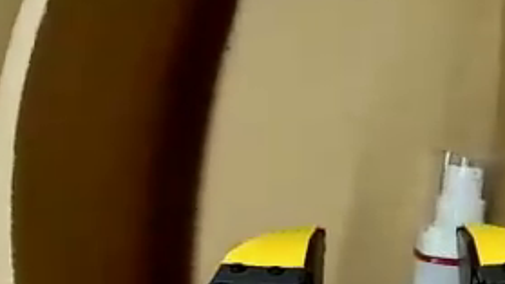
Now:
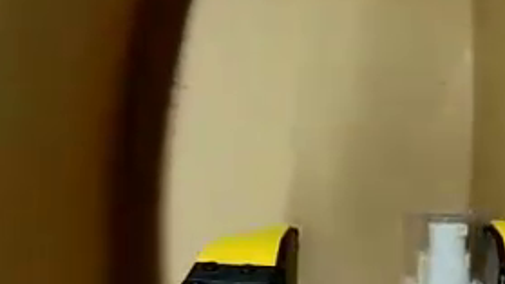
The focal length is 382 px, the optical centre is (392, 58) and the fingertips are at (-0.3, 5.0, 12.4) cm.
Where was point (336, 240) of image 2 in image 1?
[363, 213]
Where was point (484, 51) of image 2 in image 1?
out of view
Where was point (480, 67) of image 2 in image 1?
out of view
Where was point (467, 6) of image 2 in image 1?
out of view
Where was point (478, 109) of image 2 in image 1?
[503, 75]
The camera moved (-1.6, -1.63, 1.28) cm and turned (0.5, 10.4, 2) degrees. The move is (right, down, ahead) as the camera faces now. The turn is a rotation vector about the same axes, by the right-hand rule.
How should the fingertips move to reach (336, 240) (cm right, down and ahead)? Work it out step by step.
Same point in image 1: (363, 213)
Lens distortion: too large to triangulate
Depth by eye ≈ 13.5 cm
Right of the camera ≈ -2.2 cm
Down from the camera ≈ 7.0 cm
Offset = (right, down, depth) − fingertips = (-2.2, 7.0, 13.5) − (-0.3, 5.0, 12.4) = (-1.9, 2.0, 1.1) cm
Is that point where the fingertips would close? no
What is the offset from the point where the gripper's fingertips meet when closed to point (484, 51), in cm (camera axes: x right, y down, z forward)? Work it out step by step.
Same point in image 1: out of view, so can't triangulate
Depth by eye ≈ 15.7 cm
Right of the camera = (x − centre x) × depth / focal length = (484 − 392) × 15.7 / 382 = 3.8 cm
Down from the camera = (y − centre y) × depth / focal length = (51 − 58) × 15.7 / 382 = -0.3 cm
Offset = (right, down, depth) − fingertips = (3.8, -0.3, 15.7) − (-0.3, 5.0, 12.4) = (4.1, -5.3, 3.3) cm
Is that point where the fingertips would close? no
